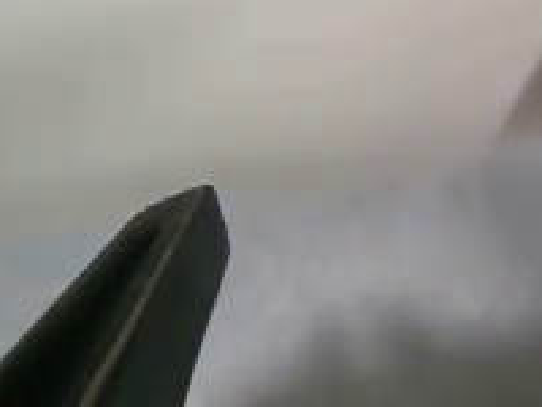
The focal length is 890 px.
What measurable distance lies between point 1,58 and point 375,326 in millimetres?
428

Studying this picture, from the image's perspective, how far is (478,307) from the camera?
75.4 centimetres

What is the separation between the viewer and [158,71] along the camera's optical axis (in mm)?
440

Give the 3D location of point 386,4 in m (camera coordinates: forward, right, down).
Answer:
(0.389, 0.051, -0.086)

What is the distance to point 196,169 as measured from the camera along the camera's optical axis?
608mm

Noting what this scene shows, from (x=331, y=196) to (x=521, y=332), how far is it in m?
0.20

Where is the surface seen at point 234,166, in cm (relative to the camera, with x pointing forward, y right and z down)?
(61.3, -2.1, -2.3)

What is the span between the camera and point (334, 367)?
0.74 meters

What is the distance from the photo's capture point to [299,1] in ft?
1.24

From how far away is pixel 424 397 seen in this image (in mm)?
738

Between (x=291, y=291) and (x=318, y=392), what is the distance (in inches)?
3.42

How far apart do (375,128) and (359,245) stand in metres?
0.21

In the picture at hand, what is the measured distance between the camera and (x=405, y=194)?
779 mm

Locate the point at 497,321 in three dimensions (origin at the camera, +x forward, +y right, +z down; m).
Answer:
(0.750, 0.196, 0.103)

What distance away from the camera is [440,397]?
73.7cm

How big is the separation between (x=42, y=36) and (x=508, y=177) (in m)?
0.49

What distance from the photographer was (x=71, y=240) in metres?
0.76
